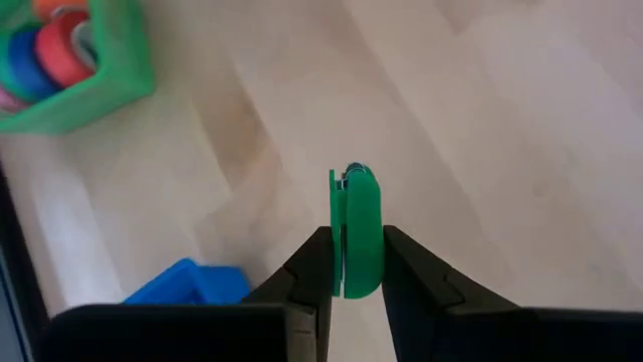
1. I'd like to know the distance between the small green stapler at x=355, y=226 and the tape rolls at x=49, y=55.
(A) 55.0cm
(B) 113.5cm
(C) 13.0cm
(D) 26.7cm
(D) 26.7cm
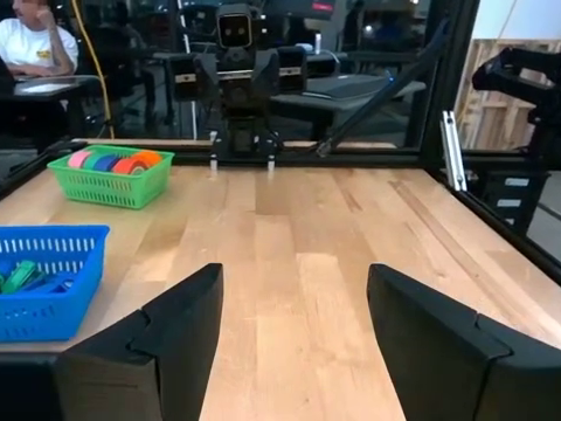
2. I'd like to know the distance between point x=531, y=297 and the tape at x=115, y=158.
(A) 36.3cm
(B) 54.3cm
(B) 54.3cm
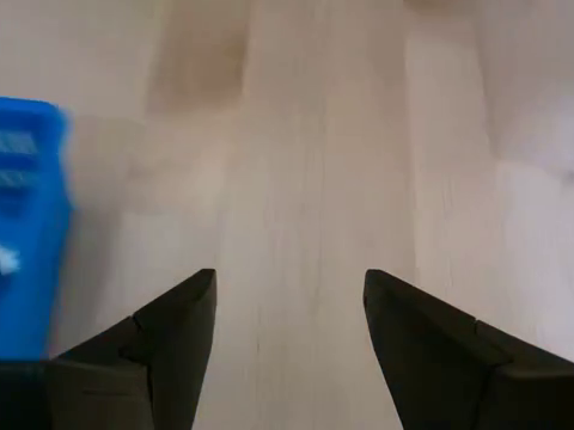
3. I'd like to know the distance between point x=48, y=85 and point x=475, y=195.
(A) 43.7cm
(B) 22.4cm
(B) 22.4cm
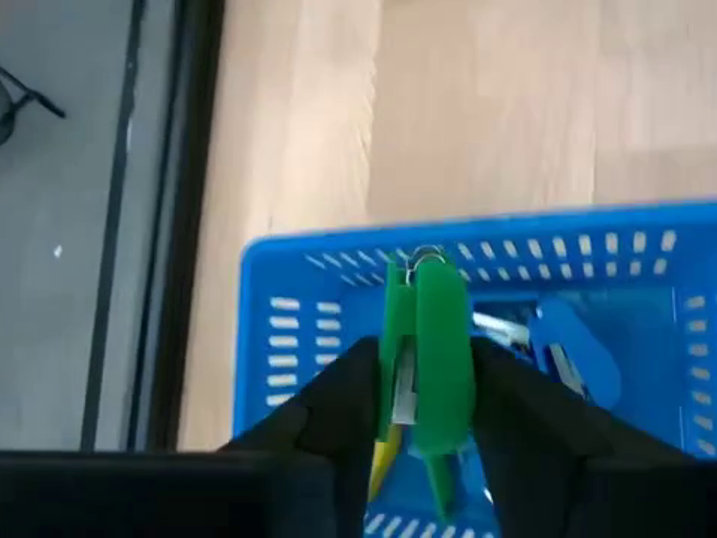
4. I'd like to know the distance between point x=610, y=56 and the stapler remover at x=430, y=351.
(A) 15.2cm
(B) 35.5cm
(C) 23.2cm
(A) 15.2cm
